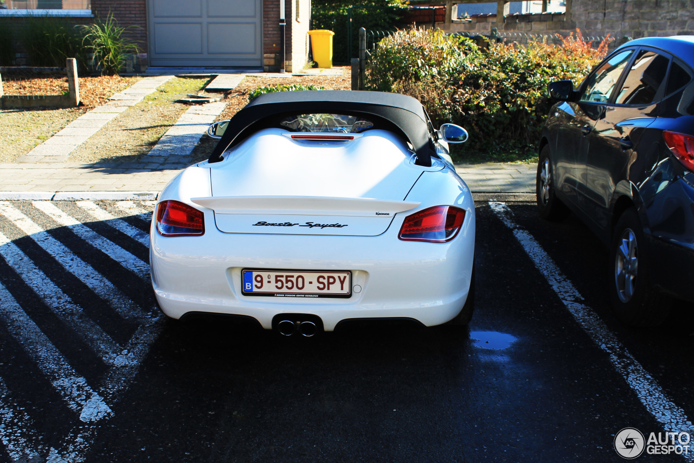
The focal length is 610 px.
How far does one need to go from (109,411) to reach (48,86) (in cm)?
1203

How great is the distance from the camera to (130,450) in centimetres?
248

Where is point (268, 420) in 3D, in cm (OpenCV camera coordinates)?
(-35, 84, 271)

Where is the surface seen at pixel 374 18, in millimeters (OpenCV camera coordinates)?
(1087, -8458, 24141)

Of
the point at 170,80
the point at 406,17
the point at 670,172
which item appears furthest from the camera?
the point at 406,17

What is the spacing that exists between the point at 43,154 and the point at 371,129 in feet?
21.2

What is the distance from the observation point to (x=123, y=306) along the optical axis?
12.8 feet

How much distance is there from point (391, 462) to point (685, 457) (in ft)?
3.86

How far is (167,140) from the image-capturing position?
30.6ft

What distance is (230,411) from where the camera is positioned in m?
2.77

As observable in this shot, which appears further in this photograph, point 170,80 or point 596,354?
point 170,80

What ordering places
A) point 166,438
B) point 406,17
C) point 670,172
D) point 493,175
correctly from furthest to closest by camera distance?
1. point 406,17
2. point 493,175
3. point 670,172
4. point 166,438

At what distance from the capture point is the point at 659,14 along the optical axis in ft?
71.2

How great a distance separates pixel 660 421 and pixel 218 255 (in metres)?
2.13

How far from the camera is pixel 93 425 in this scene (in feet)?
8.69

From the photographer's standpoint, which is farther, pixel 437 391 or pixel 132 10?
pixel 132 10

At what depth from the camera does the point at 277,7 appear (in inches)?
636

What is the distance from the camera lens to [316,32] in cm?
1961

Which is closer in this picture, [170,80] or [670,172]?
[670,172]

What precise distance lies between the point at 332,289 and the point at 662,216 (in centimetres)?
174

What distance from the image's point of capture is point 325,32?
1969 cm

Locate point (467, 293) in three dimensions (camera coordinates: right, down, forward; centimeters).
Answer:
(63, 33, 318)

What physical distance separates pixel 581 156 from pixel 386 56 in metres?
6.18
